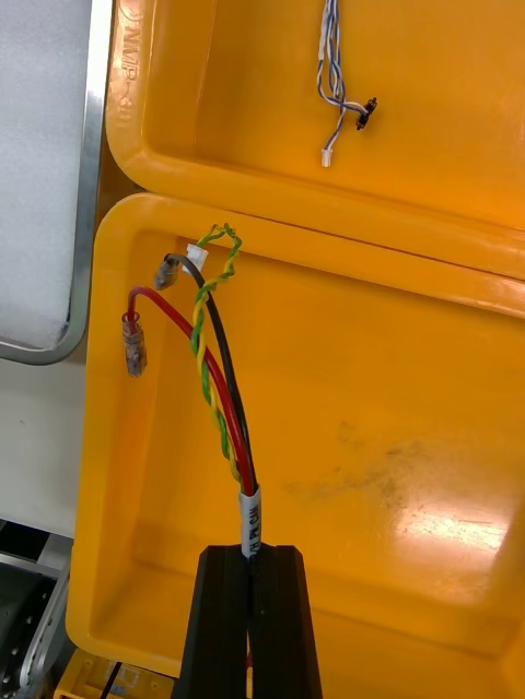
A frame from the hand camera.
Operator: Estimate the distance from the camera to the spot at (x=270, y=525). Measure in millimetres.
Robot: Looks like 314 mm.
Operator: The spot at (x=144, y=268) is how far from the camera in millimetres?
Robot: That's 206 mm.
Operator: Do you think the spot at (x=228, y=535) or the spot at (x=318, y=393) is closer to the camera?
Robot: Looks like the spot at (x=318, y=393).
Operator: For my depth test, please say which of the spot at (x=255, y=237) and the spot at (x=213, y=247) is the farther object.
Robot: the spot at (x=213, y=247)
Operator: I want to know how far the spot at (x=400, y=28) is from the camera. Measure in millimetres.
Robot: It's 203 mm away.
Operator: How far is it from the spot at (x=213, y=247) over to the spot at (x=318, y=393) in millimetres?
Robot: I get 111 mm.
